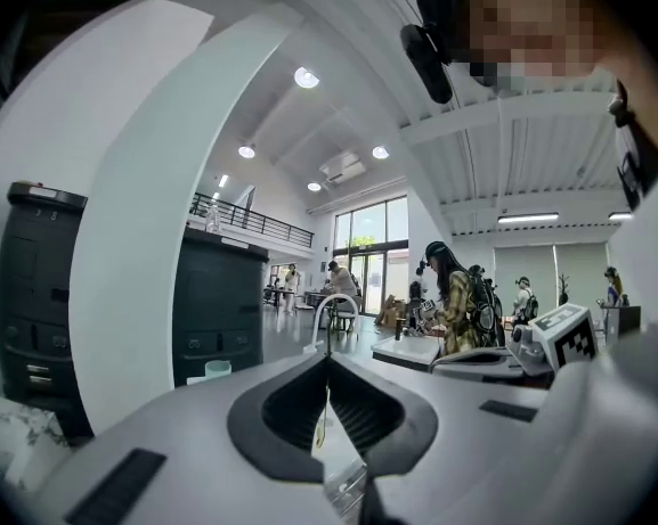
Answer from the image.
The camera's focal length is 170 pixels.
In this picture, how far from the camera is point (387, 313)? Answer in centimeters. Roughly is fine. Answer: Approximately 434 centimeters.
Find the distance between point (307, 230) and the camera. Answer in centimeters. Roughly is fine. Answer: Approximately 678 centimeters.
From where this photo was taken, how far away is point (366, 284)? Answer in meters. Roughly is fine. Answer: Approximately 5.47 meters.
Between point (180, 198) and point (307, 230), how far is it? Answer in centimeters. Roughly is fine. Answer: Approximately 663 centimeters.
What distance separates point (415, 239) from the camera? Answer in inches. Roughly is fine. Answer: Approximately 173 inches.
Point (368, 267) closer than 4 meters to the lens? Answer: No.
